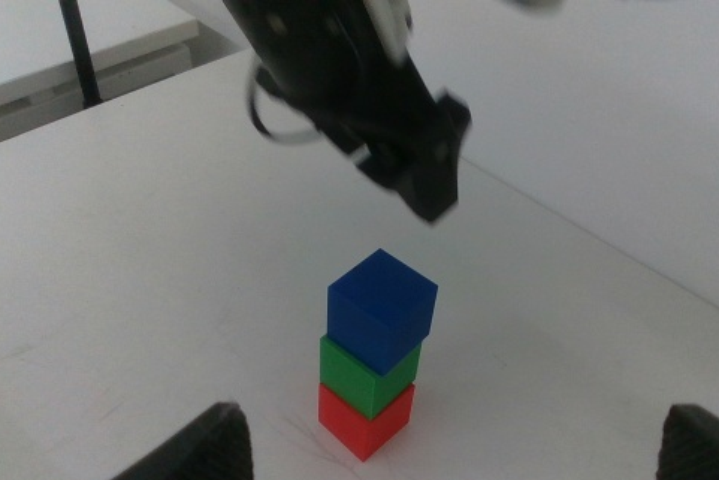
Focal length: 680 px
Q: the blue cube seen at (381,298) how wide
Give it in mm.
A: I'd say 68 millimeters.
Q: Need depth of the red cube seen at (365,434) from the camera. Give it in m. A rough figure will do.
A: The red cube seen at (365,434) sits about 0.49 meters away.
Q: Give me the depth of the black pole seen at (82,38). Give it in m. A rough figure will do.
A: 0.76 meters.
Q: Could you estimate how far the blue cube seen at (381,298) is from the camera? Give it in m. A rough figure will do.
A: Somewhere near 0.41 meters.
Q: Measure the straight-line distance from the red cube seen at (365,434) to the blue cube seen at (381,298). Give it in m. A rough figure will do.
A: About 0.13 meters.
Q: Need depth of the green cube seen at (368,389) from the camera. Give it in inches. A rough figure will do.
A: 18 inches or so.
